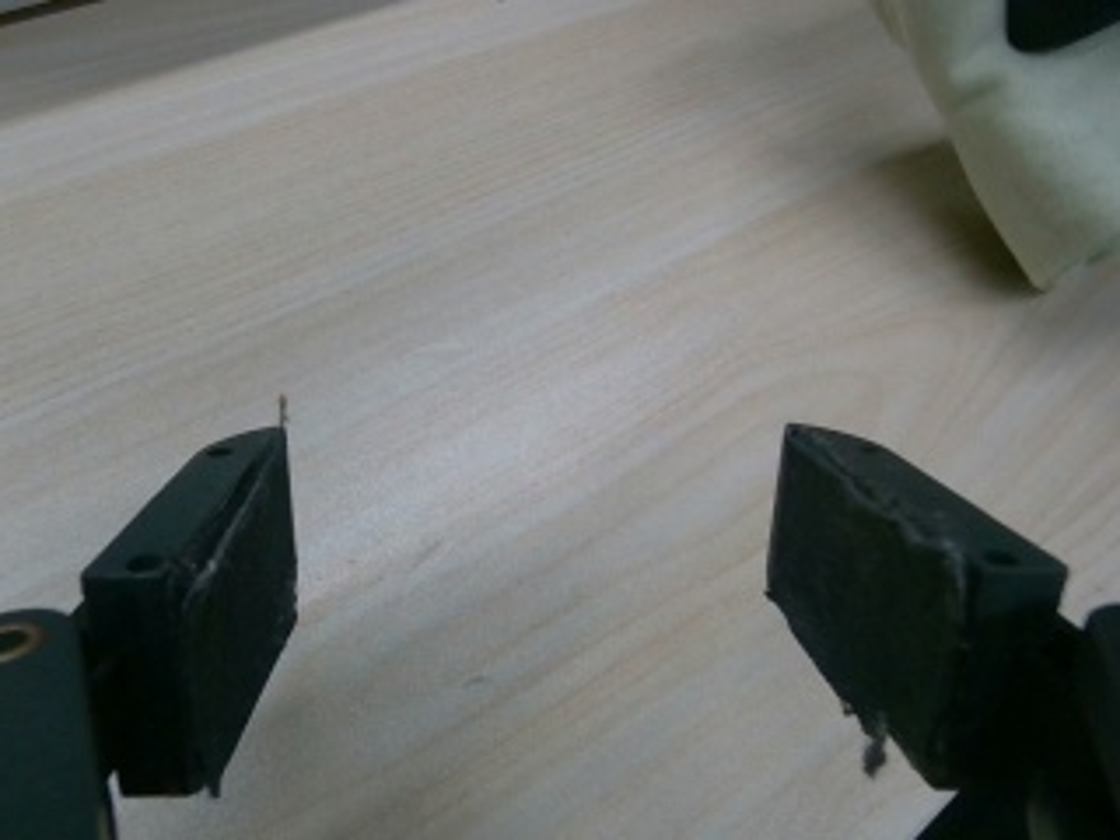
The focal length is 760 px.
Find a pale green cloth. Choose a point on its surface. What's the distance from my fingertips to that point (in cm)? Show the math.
Where the fingertips would meet: at (540, 470), depth ≈ 11.4 cm
Pale green cloth: at (1079, 120), depth ≈ 15.9 cm
Forward = object depth - fingertip depth = 15.9 - 11.4 = 4.5 cm
Right of the fingertips ≈ 11.8 cm
Down from the fingertips ≈ -7.1 cm
Straight-line distance = √(forward² + right² + down²) = √(4.5² + 11.8² + (-7.1)²) = 14.5 cm
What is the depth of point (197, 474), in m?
0.081
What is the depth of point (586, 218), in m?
0.176
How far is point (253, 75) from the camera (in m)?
0.183
